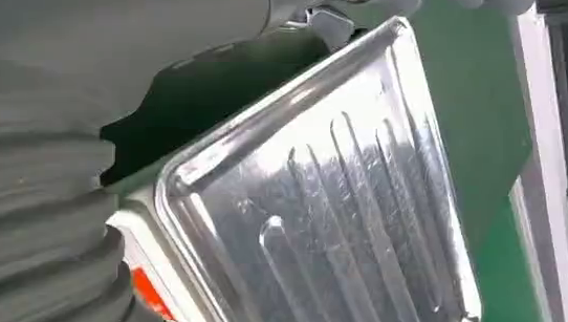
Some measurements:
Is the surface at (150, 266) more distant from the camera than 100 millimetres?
Yes
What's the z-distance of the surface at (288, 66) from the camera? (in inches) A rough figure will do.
14 inches
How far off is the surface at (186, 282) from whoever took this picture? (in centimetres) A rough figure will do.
23 centimetres
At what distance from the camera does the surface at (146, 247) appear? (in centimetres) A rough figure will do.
22 centimetres
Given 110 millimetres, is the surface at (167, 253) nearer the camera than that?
No
